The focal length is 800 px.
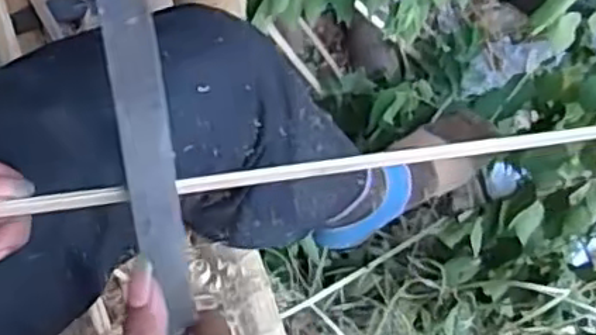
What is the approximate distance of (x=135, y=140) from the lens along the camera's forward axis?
33.4cm

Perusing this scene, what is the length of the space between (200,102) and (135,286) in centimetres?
12.8

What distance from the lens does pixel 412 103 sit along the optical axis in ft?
3.342

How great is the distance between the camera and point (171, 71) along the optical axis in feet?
1.394

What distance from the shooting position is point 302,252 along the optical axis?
1.132 meters

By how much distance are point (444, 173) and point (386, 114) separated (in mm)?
167

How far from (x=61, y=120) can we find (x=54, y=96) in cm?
1.5

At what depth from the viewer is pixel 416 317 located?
3.622 ft

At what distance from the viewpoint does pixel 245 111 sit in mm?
458

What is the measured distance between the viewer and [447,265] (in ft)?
3.351

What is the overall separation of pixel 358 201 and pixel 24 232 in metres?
0.467

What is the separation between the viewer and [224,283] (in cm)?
55.2

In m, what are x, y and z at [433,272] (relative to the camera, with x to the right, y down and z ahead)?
(0.173, 0.137, 1.059)

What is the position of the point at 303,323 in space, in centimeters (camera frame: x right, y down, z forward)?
(0.6, 21.0, 107.9)

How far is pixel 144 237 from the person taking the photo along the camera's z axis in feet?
1.137

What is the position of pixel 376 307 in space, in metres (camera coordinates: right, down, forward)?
(0.105, 0.190, 1.096)
